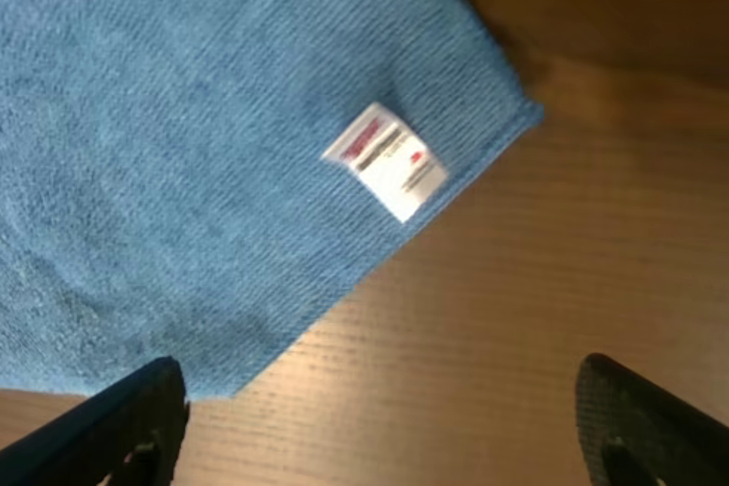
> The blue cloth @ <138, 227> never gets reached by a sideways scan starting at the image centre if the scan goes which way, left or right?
right
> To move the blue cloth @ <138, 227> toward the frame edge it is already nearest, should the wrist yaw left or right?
right
